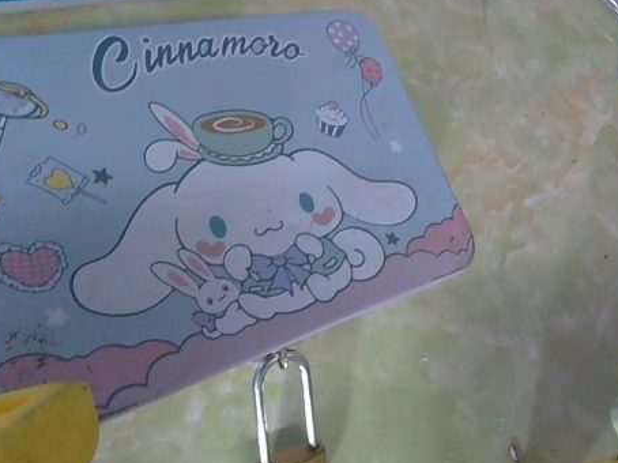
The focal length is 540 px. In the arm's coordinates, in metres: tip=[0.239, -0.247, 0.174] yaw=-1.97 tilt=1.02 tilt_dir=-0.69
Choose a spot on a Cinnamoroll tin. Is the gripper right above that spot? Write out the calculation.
Cinnamoroll tin: at (191, 155)
Where the gripper would land: (203, 425)
Gap right in the image ≈ -0.029 m
Gap up in the image ≈ 0.083 m
Image right, in the arm's axes = (cos(yaw), sin(yaw)) = (cos(-1.97), sin(-1.97)) = (-0.389, -0.921)
Image up, in the arm's axes = (-sin(yaw), cos(yaw)) = (0.921, -0.389)
Move = gap right · image right + gap up · image up = -0.029 · (-0.389, -0.921) + 0.083 · (0.921, -0.389) = (0.088, -0.006) m
Target = tip + move = (0.239, -0.247) + (0.088, -0.006) = (0.327, -0.253) m
Length of the move = √(0.088² + (-0.006)²) = 0.088 m
Lined up (within 0.02 m)? 0.088 ≥ 0.02, so no
